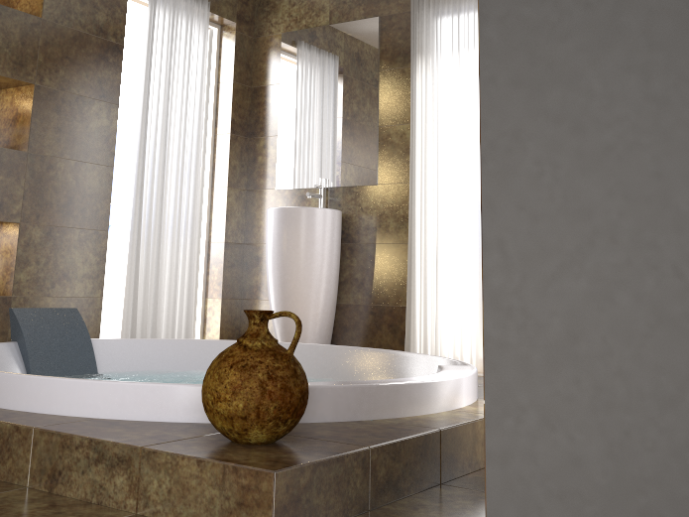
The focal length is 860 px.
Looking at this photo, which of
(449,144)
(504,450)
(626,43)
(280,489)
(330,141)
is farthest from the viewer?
(330,141)

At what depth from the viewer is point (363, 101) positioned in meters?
5.32

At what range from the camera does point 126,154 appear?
5951 mm

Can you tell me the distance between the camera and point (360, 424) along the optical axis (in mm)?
2225

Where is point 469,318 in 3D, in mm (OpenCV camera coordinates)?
(678, 309, 4869)

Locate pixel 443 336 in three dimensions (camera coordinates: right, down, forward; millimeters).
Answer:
(544, 415, 4941)

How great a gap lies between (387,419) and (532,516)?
160cm

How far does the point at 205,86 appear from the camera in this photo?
18.7ft

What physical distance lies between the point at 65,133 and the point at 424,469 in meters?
3.10

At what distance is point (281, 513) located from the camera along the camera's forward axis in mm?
1652

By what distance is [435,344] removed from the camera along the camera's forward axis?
4958 mm

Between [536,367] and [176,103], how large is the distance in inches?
185

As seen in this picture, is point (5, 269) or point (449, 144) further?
point (449, 144)

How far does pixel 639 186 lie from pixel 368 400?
1.66m

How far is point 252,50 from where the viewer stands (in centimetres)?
582

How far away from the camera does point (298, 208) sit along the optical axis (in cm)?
504

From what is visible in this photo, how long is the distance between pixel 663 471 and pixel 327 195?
480 centimetres

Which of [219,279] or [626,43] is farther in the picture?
[219,279]

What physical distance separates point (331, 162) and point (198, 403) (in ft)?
11.2

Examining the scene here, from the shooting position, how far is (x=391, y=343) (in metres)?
5.17

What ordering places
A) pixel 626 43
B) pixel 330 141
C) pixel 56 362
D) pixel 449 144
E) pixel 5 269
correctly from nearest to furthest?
pixel 626 43 < pixel 56 362 < pixel 5 269 < pixel 449 144 < pixel 330 141

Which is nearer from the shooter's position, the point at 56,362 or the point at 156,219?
the point at 56,362

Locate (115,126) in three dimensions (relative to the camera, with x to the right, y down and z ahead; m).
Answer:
(-1.30, -0.74, 4.78)
